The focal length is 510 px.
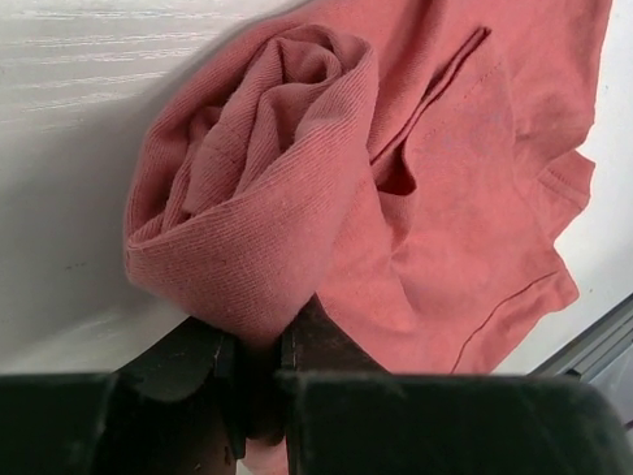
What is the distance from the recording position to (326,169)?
10.7 centimetres

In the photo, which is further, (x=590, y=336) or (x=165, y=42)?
(x=590, y=336)

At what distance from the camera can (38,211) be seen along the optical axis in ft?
0.39

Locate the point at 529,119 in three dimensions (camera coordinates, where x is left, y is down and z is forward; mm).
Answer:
(-97, -54, 235)

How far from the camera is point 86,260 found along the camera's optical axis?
0.431ft

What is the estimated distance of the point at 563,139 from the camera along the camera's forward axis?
26.3 cm

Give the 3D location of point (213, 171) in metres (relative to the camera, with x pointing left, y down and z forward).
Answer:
(0.022, -0.014, 0.109)

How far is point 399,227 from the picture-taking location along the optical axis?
0.18m

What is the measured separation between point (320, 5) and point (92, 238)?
0.09 m

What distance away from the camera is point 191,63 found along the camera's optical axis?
0.425ft

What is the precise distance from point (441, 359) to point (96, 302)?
17.8 centimetres

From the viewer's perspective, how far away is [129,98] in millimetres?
122

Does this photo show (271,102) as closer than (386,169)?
Yes

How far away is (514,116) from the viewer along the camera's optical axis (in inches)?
8.56

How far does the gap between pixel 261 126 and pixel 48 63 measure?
49 mm

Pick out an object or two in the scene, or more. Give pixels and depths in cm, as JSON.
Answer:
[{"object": "rose-red t-shirt", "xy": [441, 165], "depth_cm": 19.6}]

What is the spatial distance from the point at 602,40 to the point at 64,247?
242 millimetres

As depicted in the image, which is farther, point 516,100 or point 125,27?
point 516,100
